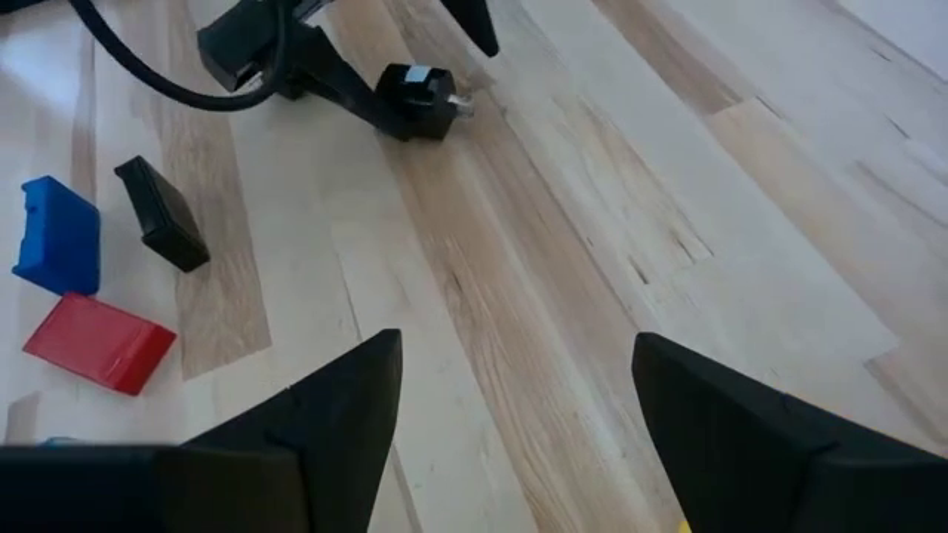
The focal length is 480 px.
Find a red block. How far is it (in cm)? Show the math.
Position in the image: (94, 339)
Endpoints: (84, 377), (114, 308)
Size in the image = √((114 − 84)² + (377 − 308)²) = 75 px
Physical size ≈ 3.5 cm
Depth = focal length × physical size / size in the image = 480 × 3.5 / 75 = 22.4 cm
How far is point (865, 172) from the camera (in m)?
0.25
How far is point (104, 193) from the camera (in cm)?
30.3
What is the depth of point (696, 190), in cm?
25.5
